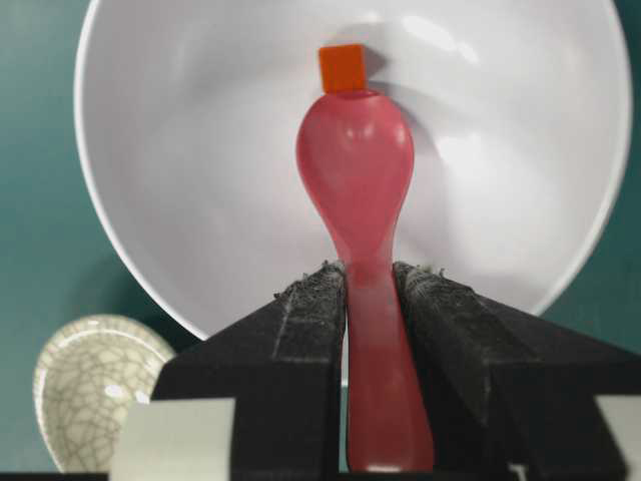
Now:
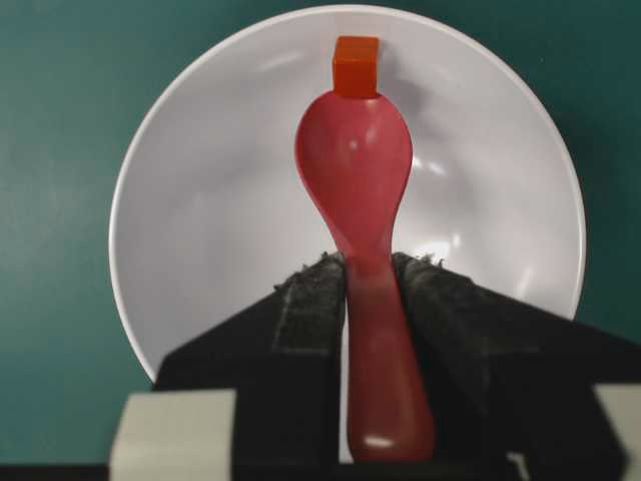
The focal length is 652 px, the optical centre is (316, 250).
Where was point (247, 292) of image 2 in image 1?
[234, 158]
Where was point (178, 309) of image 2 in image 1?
[155, 175]
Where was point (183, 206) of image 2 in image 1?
[167, 55]
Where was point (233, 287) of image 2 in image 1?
[218, 152]
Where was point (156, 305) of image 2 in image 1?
[130, 171]
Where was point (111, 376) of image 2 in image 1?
[80, 225]
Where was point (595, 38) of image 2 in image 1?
out of view
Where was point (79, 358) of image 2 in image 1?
[45, 202]
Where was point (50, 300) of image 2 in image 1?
[13, 134]
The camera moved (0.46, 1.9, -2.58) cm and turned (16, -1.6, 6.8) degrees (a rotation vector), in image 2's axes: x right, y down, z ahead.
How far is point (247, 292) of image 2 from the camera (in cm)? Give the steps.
Same point in image 1: (234, 158)
Lens distortion: small
Corrected for the turn = (234, 158) rotated by (-16, 1.6, -6.8) degrees = (253, 350)
Shift in y = 350 − 292 = 58 px
Pixels from centre = 350 − 250 = 100 px
Depth = (focal length × move down − pixels from centre × move ahead) / shift = (652 × 1.9 − 100 × (-2.58)) / 58 = (1238.8 − (-258)) / 58 = 1496.8 / 58 = 25.8 cm
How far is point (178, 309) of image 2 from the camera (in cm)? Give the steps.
Same point in image 1: (155, 175)
Lens distortion: small
Corrected for the turn = (155, 175) rotated by (-16, 1.6, -6.8) degrees = (176, 377)
Shift in y = 377 − 309 = 68 px
Pixels from centre = 377 − 250 = 127 px
Depth = (focal length × move down − pixels from centre × move ahead) / shift = (652 × 1.9 − 127 × (-2.58)) / 68 = (1238.8 − (-327.66)) / 68 = 1566.46 / 68 = 23.0 cm
